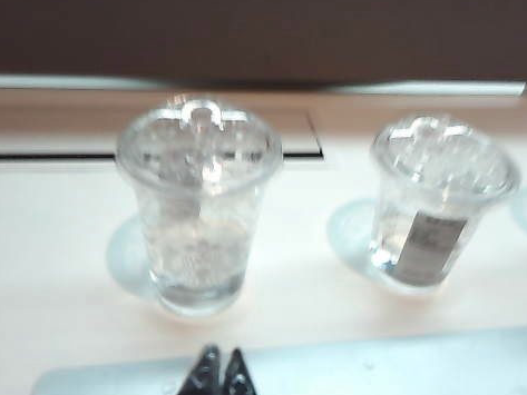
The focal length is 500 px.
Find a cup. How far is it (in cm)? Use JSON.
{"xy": [198, 159], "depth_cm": 28.8}
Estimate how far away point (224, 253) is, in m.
0.310
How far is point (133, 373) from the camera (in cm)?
28.4
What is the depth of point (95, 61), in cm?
56.2
